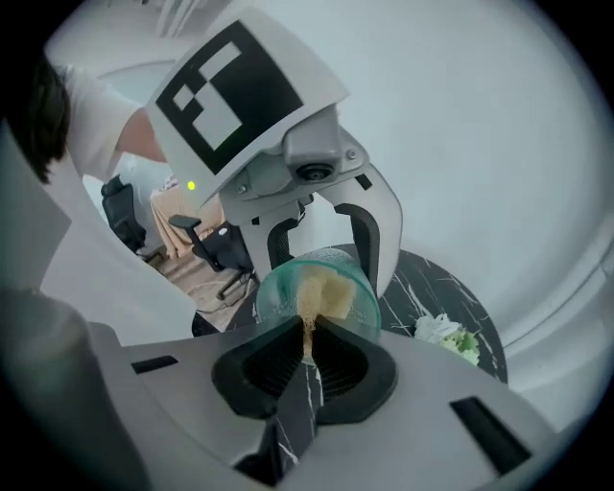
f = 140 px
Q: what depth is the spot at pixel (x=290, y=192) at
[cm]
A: 10.4 centimeters.
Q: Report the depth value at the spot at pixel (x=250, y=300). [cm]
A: 35.0 centimeters.
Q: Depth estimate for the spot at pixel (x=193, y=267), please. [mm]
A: 1278 millimeters.
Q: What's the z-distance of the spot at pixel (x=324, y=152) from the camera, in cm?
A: 6.5 centimeters.
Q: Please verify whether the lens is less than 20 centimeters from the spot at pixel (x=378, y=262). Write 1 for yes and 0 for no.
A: 1
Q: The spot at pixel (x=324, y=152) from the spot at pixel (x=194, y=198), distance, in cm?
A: 8.9 centimeters.
